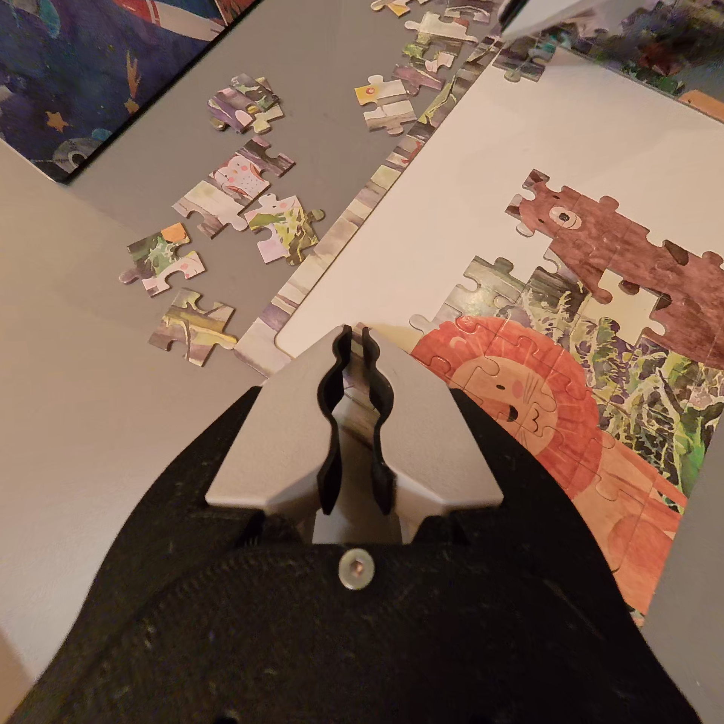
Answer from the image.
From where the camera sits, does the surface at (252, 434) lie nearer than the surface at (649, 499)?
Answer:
yes
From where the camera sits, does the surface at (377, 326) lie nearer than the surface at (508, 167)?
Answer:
yes
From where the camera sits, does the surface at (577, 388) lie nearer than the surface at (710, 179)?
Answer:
yes
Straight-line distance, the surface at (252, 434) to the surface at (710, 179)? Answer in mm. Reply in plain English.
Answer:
I get 286 mm.
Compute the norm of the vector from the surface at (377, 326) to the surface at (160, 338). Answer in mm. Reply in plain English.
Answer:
They're about 111 mm apart.
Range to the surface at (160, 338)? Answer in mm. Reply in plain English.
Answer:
155 mm from the camera.
